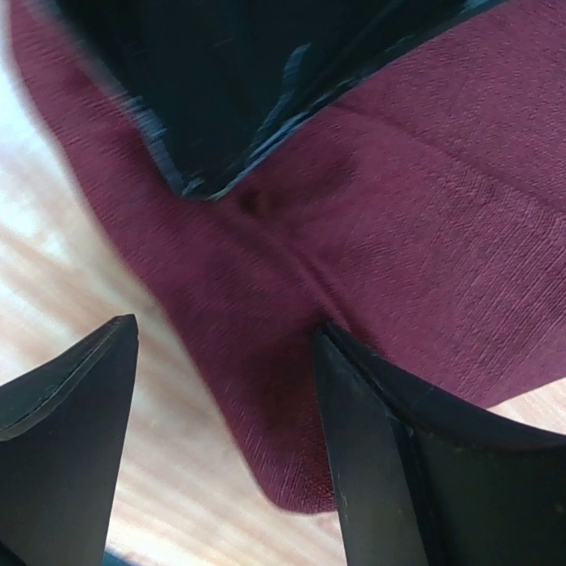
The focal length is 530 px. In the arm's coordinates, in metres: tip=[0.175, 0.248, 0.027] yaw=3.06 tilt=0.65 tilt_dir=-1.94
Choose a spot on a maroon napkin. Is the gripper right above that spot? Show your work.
Maroon napkin: pixel (496, 215)
Where the gripper would land: (217, 317)
Gap right in the picture ~ 0.092 m
Gap up in the picture ~ 0.028 m
Picture right, in the arm's axes = (cos(yaw), sin(yaw)) = (cos(3.06), sin(3.06)) = (-0.997, 0.082)
Picture up, in the arm's axes = (-sin(yaw), cos(yaw)) = (-0.082, -0.997)
Move = gap right * picture right + gap up * picture up = 0.092 * (-0.997, 0.082) + 0.028 * (-0.082, -0.997) = (-0.094, -0.020) m
Target = tip + move = (0.175, 0.248) + (-0.094, -0.020) = (0.081, 0.228) m
Distance to move = sqrt((-0.094)**2 + (-0.020)**2) = 0.096 m
Lined up (within 0.02 m)? 0.096 >= 0.02, so no
